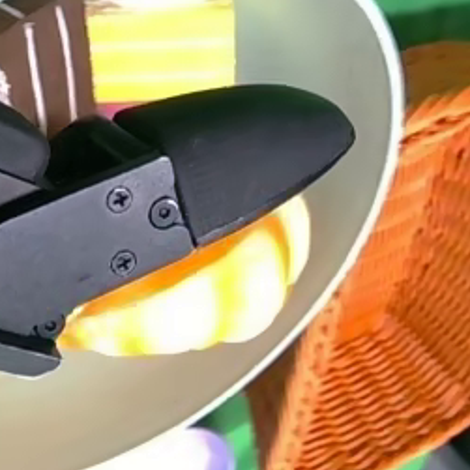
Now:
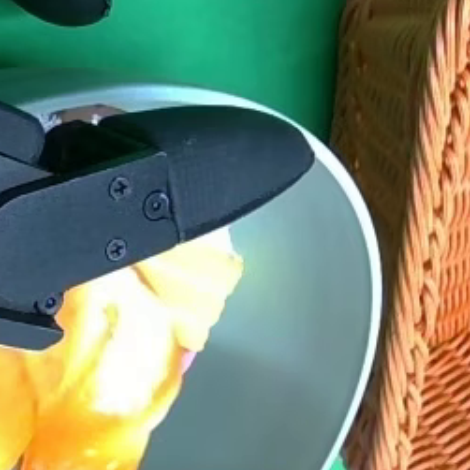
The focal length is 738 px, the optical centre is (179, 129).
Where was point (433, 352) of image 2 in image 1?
[339, 348]
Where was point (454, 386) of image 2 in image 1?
[353, 377]
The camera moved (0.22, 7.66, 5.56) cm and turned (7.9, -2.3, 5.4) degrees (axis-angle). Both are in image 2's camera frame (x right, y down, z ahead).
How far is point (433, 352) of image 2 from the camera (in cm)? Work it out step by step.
Match in image 1: (339, 348)
Lens distortion: small
With the camera's turn undone = (339, 348) rotated by (-7.9, 2.3, -5.4) degrees = (406, 448)
Disparity in y = 448 - 352 = 96 px
Pixels from centre = 448 - 129 = 319 px
Depth = (focal length × move down - pixels from centre × move ahead) / disparity = (738 × 7.66 - 319 × 5.56) / 96 = (5653.08 - 1773.64) / 96 = 3879.44 / 96 = 40.4 cm
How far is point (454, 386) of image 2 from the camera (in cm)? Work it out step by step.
Match in image 1: (353, 377)
Lens distortion: small
With the camera's turn undone = (353, 377) rotated by (-7.9, 2.3, -5.4) degrees = (425, 479)
Disparity in y = 479 - 386 = 93 px
Pixels from centre = 479 - 129 = 350 px
Depth = (focal length × move down - pixels from centre × move ahead) / disparity = (738 × 7.66 - 350 × 5.56) / 93 = (5653.08 - 1946) / 93 = 3707.08 / 93 = 39.9 cm
